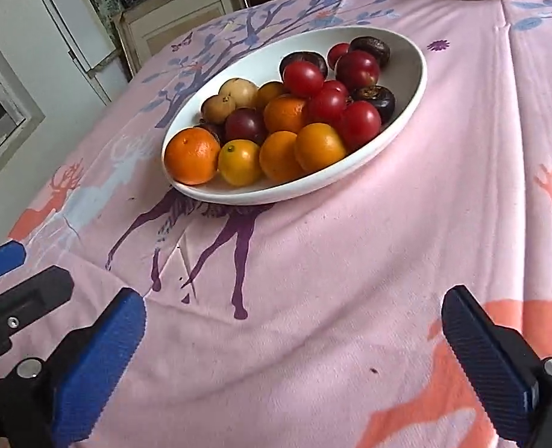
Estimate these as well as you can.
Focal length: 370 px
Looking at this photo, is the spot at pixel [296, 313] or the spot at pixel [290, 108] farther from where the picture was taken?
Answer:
The spot at pixel [290, 108].
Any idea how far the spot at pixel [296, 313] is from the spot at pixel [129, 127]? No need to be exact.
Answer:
About 0.42 m.
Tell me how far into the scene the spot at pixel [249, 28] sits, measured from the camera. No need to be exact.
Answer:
About 0.61 m.
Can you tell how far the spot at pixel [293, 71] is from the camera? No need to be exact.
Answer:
About 0.27 m.
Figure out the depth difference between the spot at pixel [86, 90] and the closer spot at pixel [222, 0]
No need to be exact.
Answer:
About 0.19 m.
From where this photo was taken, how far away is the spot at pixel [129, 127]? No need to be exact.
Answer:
About 0.51 m.
